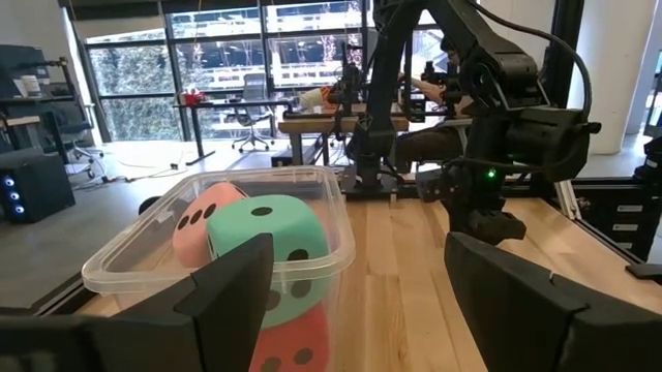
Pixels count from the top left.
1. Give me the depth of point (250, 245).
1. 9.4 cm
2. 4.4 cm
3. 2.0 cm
1. 9.4 cm
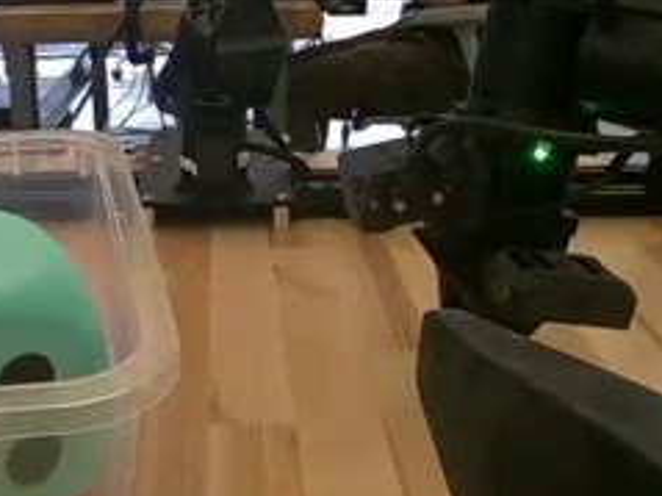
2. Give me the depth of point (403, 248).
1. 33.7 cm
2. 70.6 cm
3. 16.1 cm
2. 70.6 cm
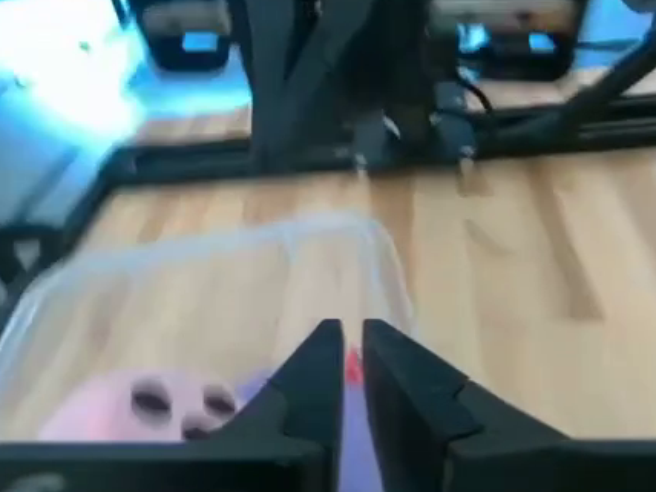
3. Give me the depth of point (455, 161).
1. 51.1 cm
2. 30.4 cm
1. 51.1 cm
